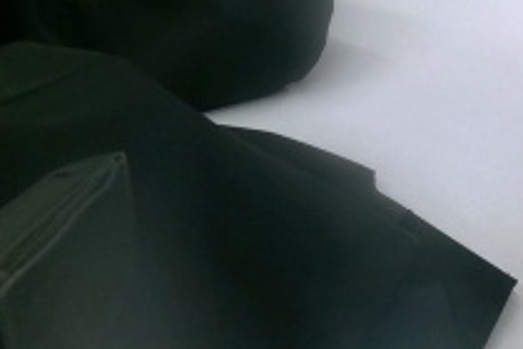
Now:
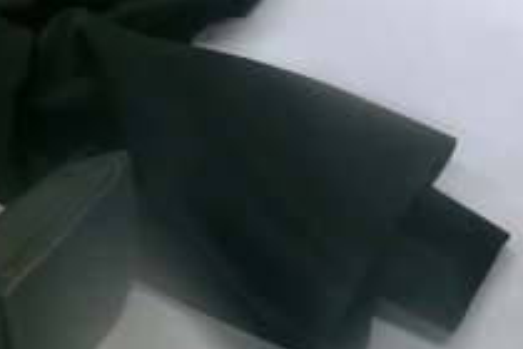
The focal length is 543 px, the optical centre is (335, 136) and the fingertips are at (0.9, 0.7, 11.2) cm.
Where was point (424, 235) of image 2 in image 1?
[426, 286]
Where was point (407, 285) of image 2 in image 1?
[409, 341]
